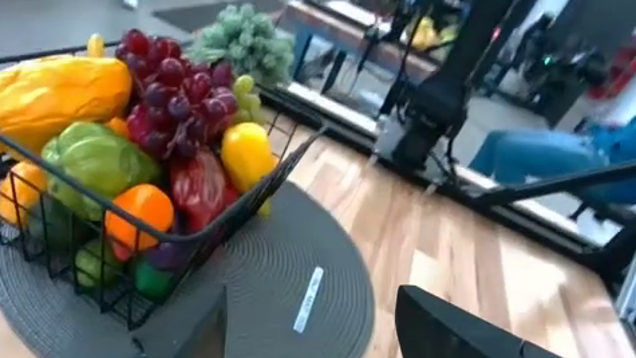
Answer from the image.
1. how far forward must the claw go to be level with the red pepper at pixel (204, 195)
About 20.0 cm.
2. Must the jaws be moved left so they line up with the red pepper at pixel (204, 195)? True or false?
True.
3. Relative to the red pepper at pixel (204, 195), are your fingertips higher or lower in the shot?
Lower.
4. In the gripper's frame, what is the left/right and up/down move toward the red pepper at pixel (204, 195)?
6.4 cm left and 2.6 cm down.
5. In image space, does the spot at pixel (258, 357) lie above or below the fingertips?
Below.
